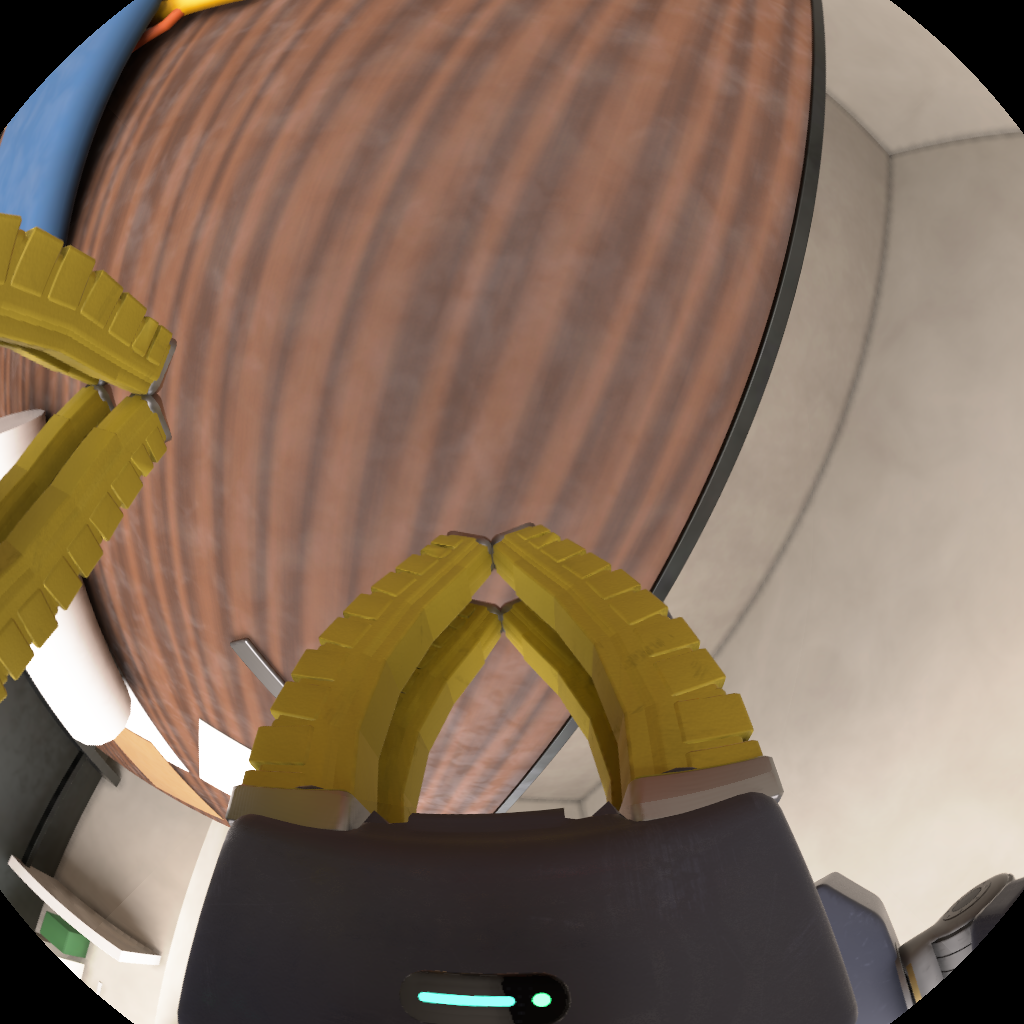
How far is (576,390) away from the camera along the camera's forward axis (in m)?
0.251

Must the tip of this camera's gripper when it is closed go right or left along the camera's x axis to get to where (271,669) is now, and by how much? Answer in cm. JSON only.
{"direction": "left", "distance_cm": 26.3}

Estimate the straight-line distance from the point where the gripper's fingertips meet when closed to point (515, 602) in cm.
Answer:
1.0

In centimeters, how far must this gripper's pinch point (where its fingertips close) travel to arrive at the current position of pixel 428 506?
15.1

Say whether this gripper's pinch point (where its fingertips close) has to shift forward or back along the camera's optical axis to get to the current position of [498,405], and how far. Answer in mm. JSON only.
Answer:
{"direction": "forward", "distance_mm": 109}

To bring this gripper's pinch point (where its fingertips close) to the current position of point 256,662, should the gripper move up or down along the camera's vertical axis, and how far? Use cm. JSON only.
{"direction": "down", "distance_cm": 14.1}

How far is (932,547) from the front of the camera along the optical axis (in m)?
0.611

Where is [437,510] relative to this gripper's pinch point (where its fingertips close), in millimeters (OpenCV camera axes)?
(-50, -28, 139)

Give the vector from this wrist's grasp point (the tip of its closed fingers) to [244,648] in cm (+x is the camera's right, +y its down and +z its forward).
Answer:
(-28.7, 12.2, 18.6)

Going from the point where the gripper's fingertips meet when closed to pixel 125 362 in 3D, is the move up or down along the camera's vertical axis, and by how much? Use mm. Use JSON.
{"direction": "up", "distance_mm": 65}

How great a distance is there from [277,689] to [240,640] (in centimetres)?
7.6

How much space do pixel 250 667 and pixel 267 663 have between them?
28mm

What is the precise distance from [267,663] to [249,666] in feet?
0.094

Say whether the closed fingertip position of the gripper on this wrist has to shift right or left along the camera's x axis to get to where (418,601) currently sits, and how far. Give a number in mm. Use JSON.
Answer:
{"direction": "left", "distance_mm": 20}

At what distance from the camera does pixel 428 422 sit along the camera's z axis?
25.6 cm

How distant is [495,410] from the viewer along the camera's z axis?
0.836 ft

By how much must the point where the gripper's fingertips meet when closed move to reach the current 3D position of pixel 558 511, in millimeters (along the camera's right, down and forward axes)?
(41, -27, 143)

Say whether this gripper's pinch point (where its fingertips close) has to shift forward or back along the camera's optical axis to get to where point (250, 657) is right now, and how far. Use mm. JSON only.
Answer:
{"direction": "forward", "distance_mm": 191}

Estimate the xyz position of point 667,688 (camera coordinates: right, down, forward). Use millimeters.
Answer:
(30, 34, 64)

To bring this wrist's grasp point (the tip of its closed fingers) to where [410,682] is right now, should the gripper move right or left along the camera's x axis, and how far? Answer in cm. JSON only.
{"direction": "left", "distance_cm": 2.6}
